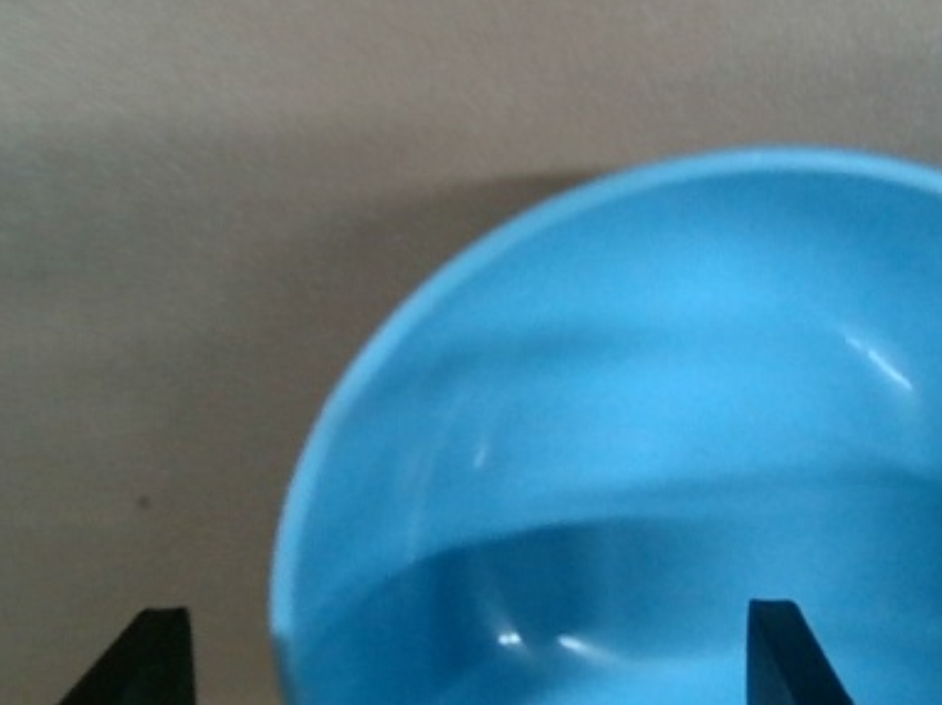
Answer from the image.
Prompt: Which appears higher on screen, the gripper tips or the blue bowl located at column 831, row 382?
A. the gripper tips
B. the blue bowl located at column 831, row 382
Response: B.

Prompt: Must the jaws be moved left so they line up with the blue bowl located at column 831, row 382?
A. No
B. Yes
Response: A.

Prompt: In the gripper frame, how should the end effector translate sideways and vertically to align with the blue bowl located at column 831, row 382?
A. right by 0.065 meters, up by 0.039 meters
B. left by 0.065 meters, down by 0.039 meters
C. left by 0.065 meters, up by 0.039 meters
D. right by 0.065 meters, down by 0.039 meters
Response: A.

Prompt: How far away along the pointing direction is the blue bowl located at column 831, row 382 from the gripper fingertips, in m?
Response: 0.015 meters

